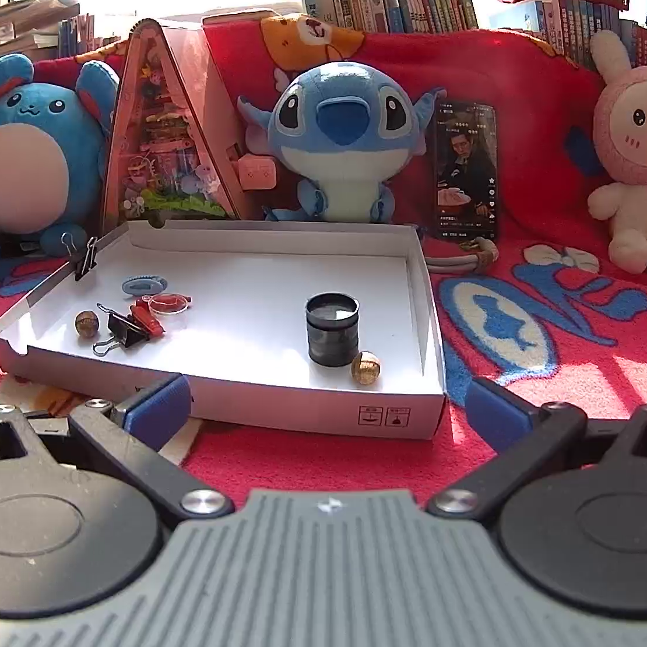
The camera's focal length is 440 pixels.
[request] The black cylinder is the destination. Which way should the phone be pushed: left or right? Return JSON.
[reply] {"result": "left"}
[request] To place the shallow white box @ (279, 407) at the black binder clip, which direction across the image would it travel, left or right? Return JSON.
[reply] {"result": "left"}
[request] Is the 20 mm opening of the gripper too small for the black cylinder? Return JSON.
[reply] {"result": true}
